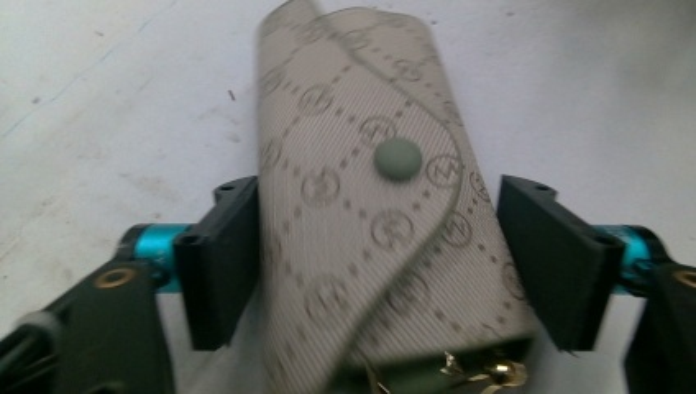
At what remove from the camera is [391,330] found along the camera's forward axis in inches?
2.66

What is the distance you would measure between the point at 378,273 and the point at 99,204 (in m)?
0.09

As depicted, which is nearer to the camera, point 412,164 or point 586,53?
point 412,164

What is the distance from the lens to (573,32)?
147mm

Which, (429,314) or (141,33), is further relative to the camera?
(141,33)

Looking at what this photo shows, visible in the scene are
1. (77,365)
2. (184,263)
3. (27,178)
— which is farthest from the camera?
(27,178)

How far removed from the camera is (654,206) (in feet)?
0.35

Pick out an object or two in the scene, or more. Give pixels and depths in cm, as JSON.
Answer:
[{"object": "beige woven pouch", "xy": [370, 222], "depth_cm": 7.3}]

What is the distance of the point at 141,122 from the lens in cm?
12.5

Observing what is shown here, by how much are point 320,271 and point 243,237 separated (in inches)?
0.83

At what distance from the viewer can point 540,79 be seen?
0.13 meters

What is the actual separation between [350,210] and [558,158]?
8.2cm

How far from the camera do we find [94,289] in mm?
61

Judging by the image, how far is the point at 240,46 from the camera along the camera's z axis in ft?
0.47

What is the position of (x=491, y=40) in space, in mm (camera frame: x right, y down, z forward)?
(59, -64, 145)

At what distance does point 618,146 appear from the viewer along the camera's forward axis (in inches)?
4.66

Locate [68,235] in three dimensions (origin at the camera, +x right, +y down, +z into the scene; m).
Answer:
(-0.084, 0.011, 0.106)

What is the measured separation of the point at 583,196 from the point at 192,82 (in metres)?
0.14
